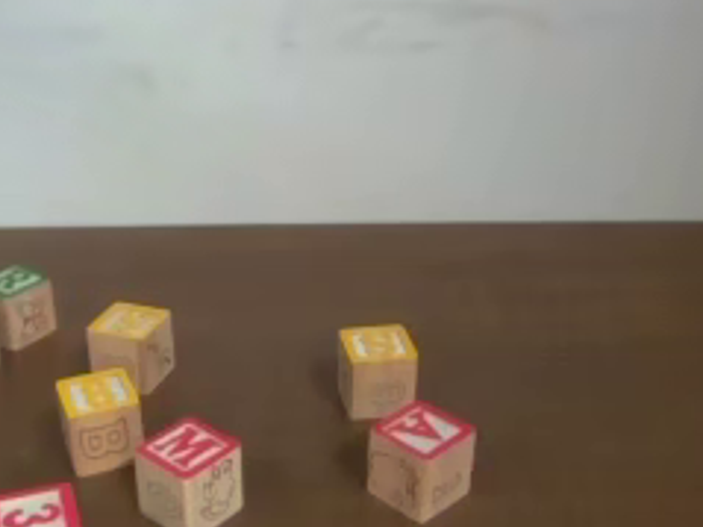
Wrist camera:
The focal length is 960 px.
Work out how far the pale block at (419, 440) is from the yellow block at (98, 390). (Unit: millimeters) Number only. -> 135
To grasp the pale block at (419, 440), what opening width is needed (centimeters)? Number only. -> 4.0
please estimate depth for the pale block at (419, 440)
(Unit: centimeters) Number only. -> 36.5
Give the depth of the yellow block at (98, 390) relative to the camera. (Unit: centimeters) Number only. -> 40.2
